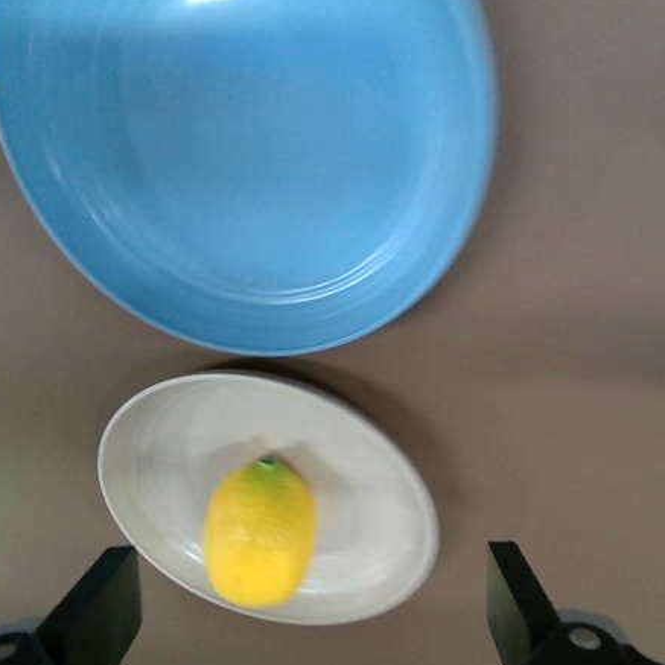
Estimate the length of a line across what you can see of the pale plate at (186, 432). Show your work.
Physical size ≈ 19.3 cm
Edges: (104, 436), (433, 559)
Size in the image = √((433 - 104)² + (559 - 436)²) = 351 px
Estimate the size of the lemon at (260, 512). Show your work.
Physical size ≈ 7.5 cm
Edges: (260, 460), (260, 606)
Size in the image = 606 - 460 = 146 px
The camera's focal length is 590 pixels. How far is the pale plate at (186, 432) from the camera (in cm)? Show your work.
Distance from the camera = focal length × physical size / size in the image = 590 × 19.3 / 351 = 32.4 cm
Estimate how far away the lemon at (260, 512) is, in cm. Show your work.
Distance from the camera = focal length × physical size / size in the image = 590 × 7.5 / 146 = 30.3 cm
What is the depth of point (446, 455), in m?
0.317
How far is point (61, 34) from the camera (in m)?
0.228
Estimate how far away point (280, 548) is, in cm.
30.2
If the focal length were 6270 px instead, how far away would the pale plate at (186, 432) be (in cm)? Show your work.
Distance from the camera = focal length × physical size / size in the image = 6270 × 19.3 / 351 = 344.8 cm
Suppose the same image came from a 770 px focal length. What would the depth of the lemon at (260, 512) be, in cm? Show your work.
Distance from the camera = focal length × physical size / size in the image = 770 × 7.5 / 146 = 39.6 cm
